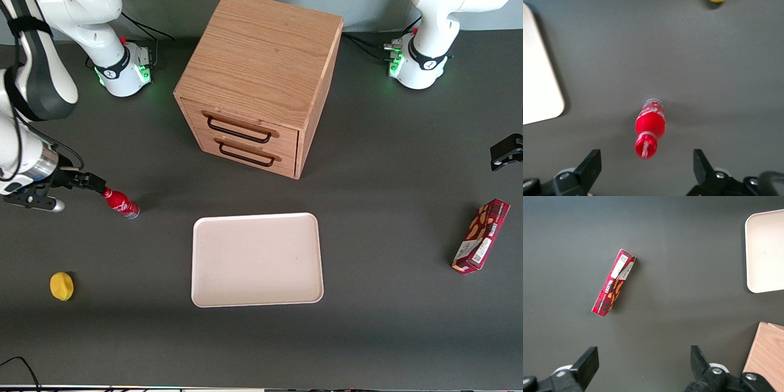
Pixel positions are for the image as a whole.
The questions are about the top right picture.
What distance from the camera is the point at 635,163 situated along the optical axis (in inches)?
15.30

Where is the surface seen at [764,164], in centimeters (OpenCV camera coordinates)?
(26.5, 16.1, 37.9)

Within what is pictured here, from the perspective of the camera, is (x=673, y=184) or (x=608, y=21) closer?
(x=608, y=21)

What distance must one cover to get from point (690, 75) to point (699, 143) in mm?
161

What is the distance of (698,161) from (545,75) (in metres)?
0.377

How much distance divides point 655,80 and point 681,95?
65 mm

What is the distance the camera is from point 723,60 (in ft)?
1.100

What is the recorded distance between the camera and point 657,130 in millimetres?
225

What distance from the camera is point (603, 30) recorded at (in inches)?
13.04

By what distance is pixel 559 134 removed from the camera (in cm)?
37.9

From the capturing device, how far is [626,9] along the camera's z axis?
12.69 inches

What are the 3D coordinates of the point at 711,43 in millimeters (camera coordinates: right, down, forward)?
(119, -115, 329)

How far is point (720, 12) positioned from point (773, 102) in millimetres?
231

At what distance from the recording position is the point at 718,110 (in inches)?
14.05

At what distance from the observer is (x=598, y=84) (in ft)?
1.161

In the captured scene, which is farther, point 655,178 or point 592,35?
point 655,178

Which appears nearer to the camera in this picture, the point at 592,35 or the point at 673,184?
the point at 592,35
